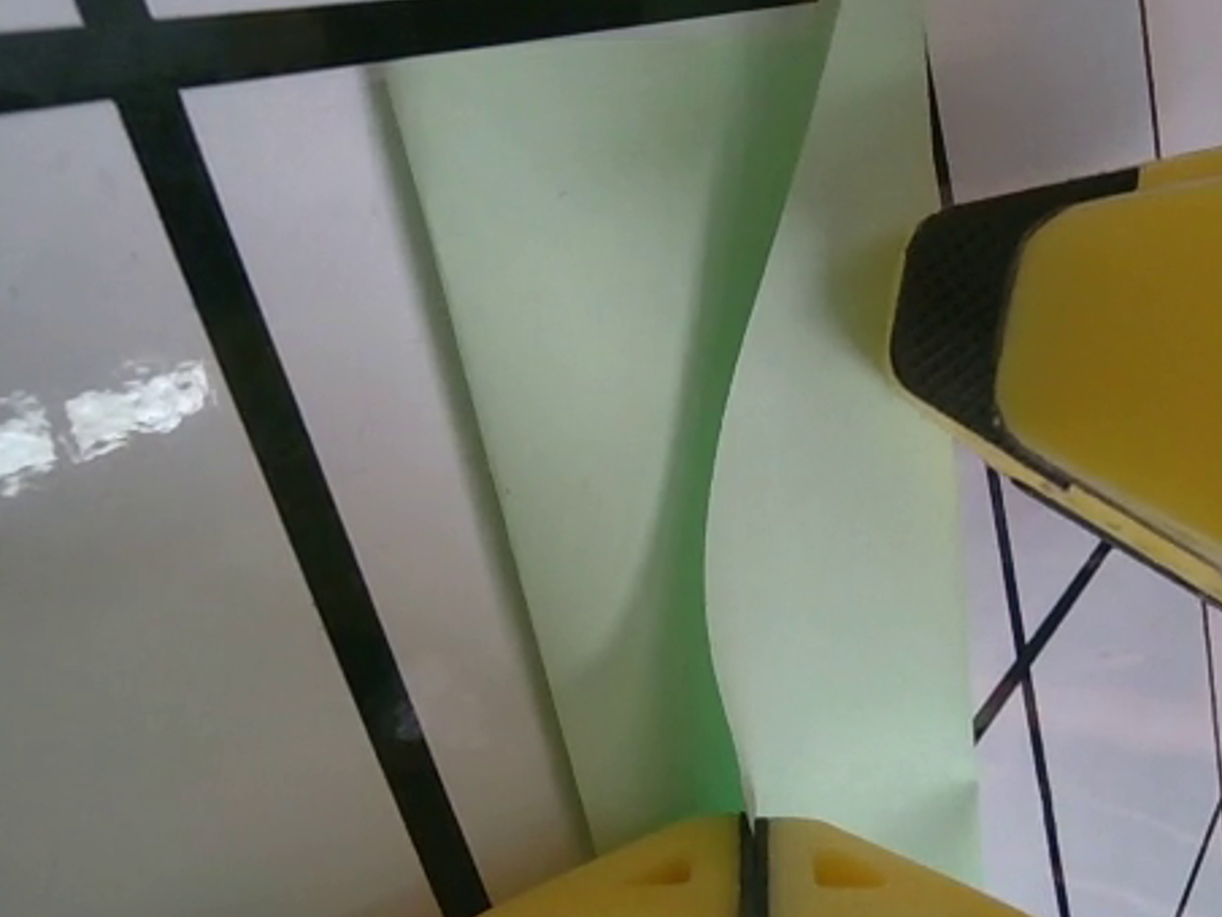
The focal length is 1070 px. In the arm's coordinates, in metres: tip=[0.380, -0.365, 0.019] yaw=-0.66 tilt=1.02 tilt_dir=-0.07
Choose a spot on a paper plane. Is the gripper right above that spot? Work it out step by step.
Paper plane: pixel (812, 558)
Where the gripper would land: (671, 851)
Error right in the picture ≈ 0.016 m
Error up in the picture ≈ 0.027 m
Picture right, in the arm's axes = (cos(yaw), sin(yaw)) = (cos(-0.66), sin(-0.66)) = (0.790, -0.613)
Picture up, in the arm's axes = (-sin(yaw), cos(yaw)) = (0.613, 0.790)
Move = error right × picture right + error up × picture up = 0.016 × (0.790, -0.613) + 0.027 × (0.613, 0.790) = (0.029, 0.012) m
Target = tip + move = (0.380, -0.365) + (0.029, 0.012) = (0.409, -0.353) m
Distance to move = √(0.029² + 0.012²) = 0.031 m
Lined up (within 0.02 m)? 0.031 ≥ 0.02, so no
